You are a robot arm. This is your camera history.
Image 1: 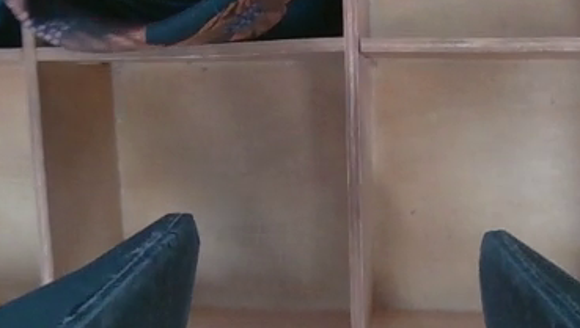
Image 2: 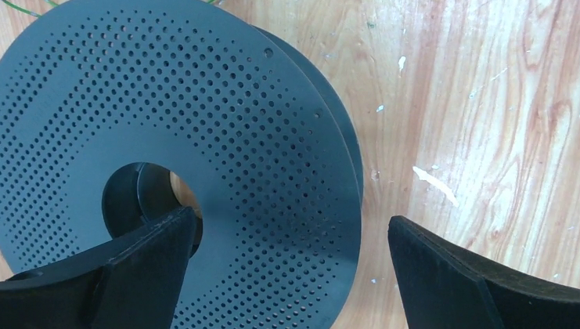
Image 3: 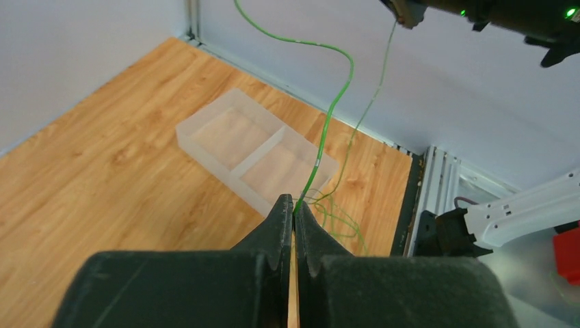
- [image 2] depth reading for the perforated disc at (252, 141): 14 centimetres.
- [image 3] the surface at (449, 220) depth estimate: 51 centimetres.
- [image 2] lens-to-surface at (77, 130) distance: 16 centimetres.
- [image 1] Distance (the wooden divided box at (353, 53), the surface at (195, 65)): 7 centimetres.
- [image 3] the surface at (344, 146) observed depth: 72 centimetres.
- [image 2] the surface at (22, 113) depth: 16 centimetres.
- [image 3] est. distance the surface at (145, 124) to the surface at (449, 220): 62 centimetres.
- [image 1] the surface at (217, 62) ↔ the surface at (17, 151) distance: 8 centimetres.
